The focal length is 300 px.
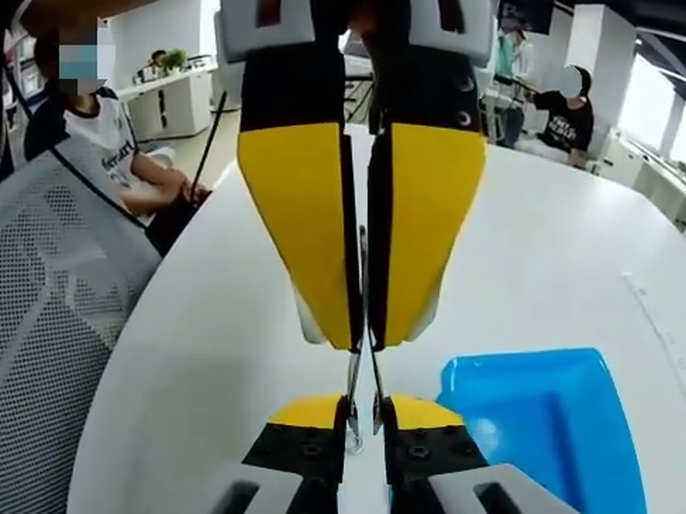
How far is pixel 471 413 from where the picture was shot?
6.40 inches

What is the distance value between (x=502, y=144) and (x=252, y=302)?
7.589 feet

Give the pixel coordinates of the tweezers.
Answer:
(354,379)

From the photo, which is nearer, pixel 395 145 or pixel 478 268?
pixel 395 145

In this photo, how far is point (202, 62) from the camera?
119.31 inches

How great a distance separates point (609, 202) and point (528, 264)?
0.459 m

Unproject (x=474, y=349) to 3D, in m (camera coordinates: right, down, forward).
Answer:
(0.099, 0.071, 0.204)

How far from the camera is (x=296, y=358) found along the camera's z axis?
0.647 ft

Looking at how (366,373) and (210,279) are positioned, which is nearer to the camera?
(366,373)

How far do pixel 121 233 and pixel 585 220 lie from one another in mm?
640

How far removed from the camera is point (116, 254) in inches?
8.58

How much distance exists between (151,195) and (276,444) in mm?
829

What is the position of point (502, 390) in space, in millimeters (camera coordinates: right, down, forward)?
(101, 86, 158)

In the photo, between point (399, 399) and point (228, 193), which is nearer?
point (399, 399)

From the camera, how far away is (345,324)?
63 millimetres

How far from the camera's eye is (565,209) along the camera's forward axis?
40.2 centimetres

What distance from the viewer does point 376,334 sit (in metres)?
0.066

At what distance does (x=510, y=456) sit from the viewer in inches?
5.34
